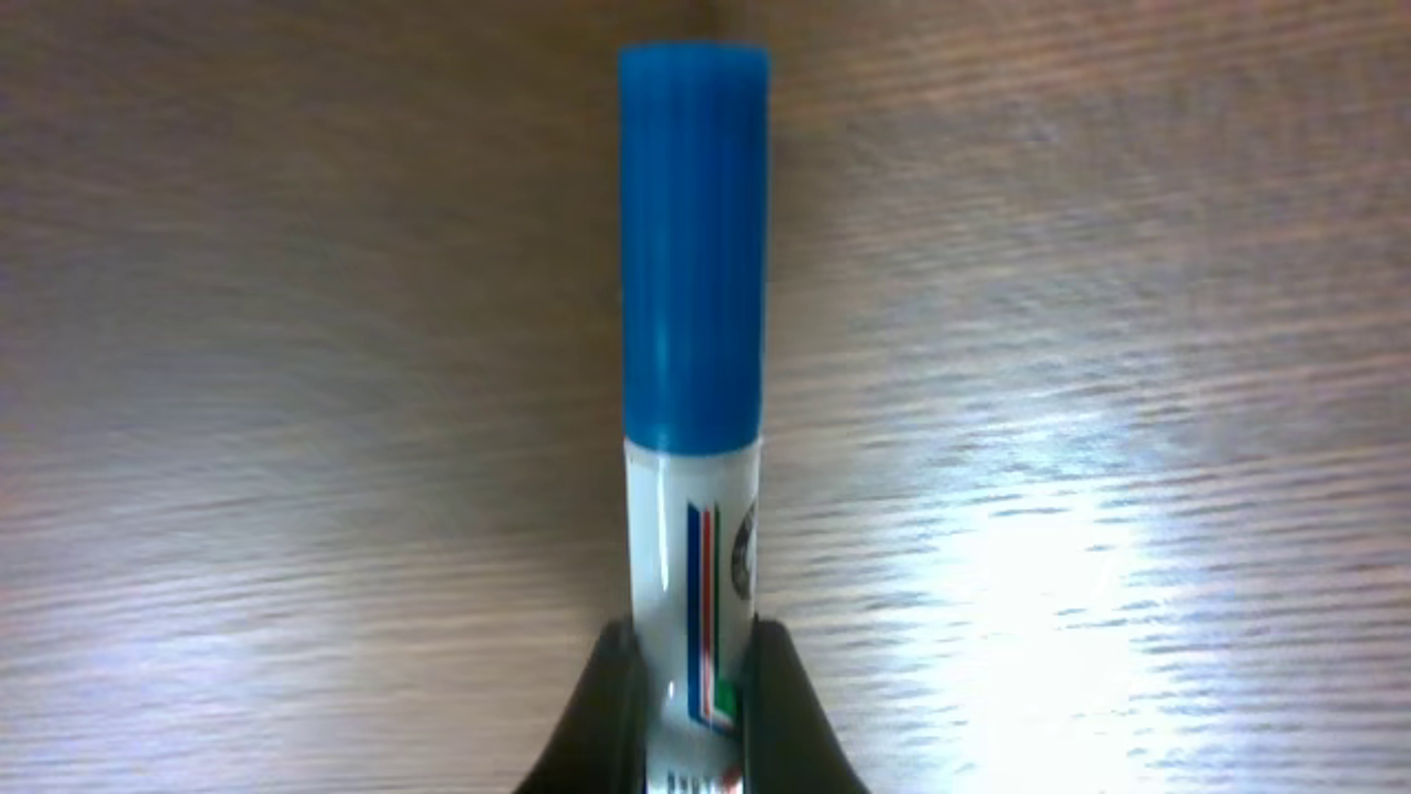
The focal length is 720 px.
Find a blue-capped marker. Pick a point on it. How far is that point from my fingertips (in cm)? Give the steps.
Where the fingertips would meet: pixel (697, 657), depth ≈ 9.5 cm
Blue-capped marker: pixel (693, 87), depth ≈ 6.8 cm
Ahead = object depth − fingertip depth = 6.8 − 9.5 = -2.7 cm
Right of the fingertips ≈ 0.0 cm
Down from the fingertips ≈ -6.4 cm
Straight-line distance = √(ahead² + right² + down²) = √((-2.7)² + 0.0² + (-6.4)²) = 6.9 cm
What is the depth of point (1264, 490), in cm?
9.4
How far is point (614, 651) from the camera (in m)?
0.081
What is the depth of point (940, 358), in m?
0.090
